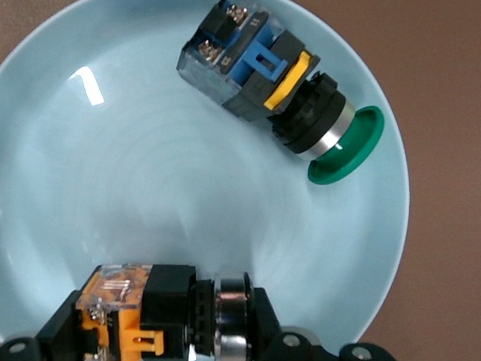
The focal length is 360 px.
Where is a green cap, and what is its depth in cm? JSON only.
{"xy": [343, 158], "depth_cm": 14.0}
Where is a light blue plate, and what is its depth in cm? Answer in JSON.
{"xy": [96, 160], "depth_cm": 15.9}
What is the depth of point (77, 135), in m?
0.16
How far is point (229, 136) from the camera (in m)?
0.16
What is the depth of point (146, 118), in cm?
15.9
